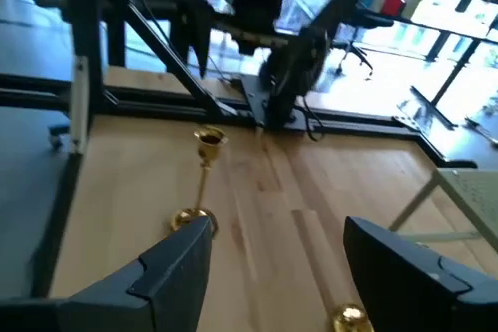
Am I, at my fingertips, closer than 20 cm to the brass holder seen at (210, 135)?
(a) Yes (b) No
b
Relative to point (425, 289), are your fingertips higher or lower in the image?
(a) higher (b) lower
a
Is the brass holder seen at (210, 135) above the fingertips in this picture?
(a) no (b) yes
b
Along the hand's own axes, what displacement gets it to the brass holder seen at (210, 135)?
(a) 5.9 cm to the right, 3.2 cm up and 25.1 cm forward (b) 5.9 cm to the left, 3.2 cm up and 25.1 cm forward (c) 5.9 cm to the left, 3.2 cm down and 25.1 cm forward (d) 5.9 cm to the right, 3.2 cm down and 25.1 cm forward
c
